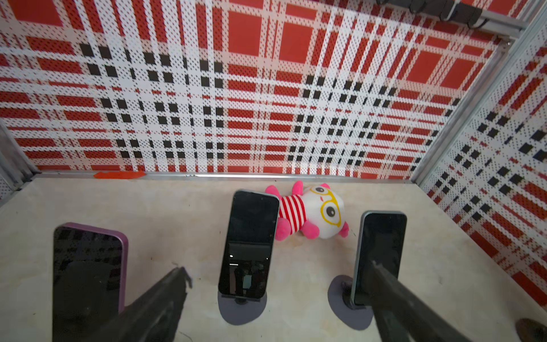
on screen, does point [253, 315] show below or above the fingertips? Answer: Below.
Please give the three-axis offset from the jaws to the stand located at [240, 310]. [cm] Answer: 6.0 cm to the left, 25.2 cm down, 12.7 cm forward.
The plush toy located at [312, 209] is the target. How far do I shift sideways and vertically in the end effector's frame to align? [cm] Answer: 8.1 cm to the right, 17.5 cm down.
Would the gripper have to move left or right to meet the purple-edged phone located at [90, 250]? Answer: Left.
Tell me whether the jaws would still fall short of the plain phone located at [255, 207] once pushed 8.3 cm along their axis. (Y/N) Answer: Y.
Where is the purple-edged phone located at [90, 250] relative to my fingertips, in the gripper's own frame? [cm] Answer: 18.9 cm to the left, 6.8 cm down, 8.1 cm forward.
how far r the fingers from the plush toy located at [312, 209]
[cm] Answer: 33.8 cm.
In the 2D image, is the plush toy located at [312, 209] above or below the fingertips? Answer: Above.
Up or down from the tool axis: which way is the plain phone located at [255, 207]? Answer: Down.
